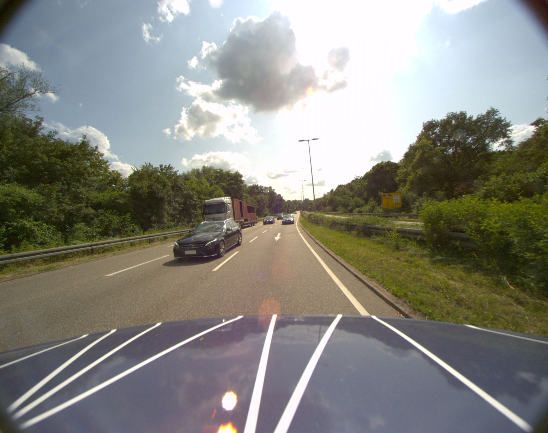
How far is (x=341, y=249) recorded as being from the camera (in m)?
7.88

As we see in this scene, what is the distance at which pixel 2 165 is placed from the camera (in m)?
12.3

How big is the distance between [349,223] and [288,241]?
3738 millimetres

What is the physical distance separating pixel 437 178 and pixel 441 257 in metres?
36.5

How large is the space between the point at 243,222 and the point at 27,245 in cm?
1797

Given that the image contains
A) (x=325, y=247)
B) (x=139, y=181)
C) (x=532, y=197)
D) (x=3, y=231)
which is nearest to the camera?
(x=325, y=247)

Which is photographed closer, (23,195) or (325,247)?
(325,247)

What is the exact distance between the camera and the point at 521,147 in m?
35.5

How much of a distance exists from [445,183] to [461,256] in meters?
40.5

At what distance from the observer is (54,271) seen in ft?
24.9

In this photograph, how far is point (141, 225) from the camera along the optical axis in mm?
18702

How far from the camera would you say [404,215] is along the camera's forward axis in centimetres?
2307

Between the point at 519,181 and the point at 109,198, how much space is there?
3386 centimetres

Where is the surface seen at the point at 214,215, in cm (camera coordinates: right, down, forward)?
(-609, -30, 1946)

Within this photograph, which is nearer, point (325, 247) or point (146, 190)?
point (325, 247)

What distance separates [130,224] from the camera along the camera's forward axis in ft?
52.0

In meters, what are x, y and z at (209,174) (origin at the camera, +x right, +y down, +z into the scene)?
(-16.27, -10.87, 47.85)

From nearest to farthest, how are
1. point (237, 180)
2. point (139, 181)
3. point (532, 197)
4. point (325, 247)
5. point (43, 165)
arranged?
point (325, 247)
point (43, 165)
point (532, 197)
point (139, 181)
point (237, 180)

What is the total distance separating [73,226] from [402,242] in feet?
60.7

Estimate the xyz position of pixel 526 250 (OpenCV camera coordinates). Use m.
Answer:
(3.77, 0.48, 2.88)

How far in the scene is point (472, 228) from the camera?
399 cm

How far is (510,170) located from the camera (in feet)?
107

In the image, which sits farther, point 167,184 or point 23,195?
point 167,184
